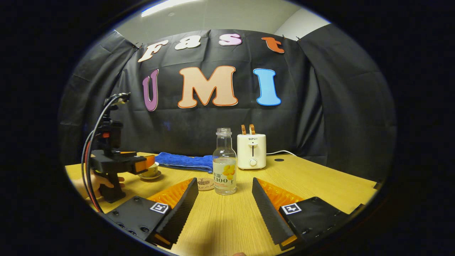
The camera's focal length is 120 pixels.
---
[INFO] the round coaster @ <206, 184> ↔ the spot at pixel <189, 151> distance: 42 centimetres
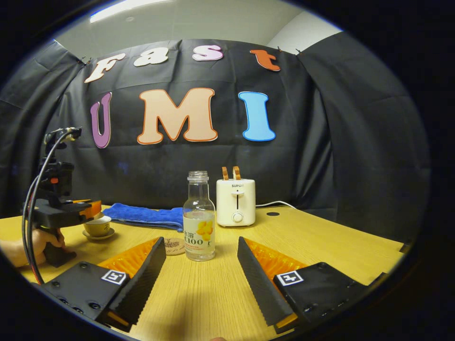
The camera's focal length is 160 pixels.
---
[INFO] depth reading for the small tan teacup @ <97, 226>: 25 centimetres
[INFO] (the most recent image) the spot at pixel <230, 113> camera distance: 70 centimetres
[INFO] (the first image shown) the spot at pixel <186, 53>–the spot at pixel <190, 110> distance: 56 centimetres
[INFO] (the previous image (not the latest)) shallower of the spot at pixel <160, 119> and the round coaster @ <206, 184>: the round coaster @ <206, 184>
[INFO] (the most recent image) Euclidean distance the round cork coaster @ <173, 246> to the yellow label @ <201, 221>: 15 centimetres
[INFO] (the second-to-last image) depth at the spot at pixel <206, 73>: 67 centimetres
